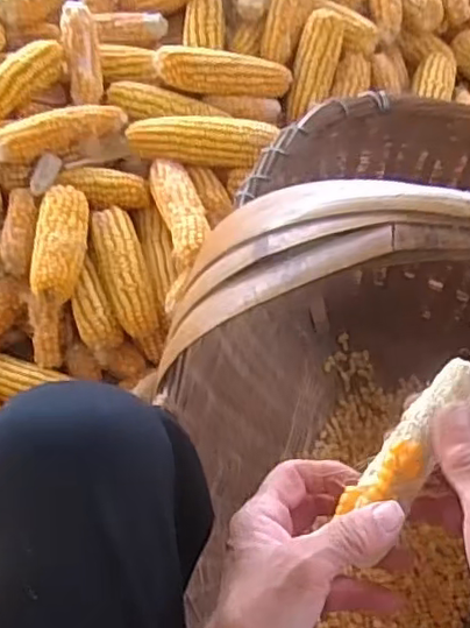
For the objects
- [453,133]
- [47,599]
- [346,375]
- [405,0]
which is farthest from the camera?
[405,0]

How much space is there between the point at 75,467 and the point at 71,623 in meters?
0.07

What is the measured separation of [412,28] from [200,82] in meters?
0.30

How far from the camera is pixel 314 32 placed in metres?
0.93

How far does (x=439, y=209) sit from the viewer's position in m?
0.38

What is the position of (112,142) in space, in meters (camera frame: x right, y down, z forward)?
(-0.144, -0.201, 0.902)

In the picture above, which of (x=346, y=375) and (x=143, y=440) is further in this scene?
(x=346, y=375)

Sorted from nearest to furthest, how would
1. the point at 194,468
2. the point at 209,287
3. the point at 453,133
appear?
the point at 194,468
the point at 209,287
the point at 453,133

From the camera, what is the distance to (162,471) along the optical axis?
0.35m

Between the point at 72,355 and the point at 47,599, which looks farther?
the point at 72,355

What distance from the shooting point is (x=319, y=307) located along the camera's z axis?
2.596 ft

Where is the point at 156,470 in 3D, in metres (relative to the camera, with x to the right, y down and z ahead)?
(-0.038, 0.076, 0.340)

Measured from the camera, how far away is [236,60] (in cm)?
91.1

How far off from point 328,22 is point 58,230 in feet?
1.41

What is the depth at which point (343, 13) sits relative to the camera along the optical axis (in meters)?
0.95

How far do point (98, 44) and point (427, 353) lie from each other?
54.9 centimetres

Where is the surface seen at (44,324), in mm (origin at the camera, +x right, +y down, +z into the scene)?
(-207, 14, 806)

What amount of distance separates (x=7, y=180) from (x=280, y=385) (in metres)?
0.40

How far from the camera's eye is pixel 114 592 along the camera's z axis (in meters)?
0.30

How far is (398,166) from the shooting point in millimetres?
729

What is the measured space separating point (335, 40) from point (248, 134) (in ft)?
0.61

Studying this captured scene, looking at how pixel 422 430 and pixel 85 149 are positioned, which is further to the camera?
pixel 85 149

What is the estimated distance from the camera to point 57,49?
3.003 ft
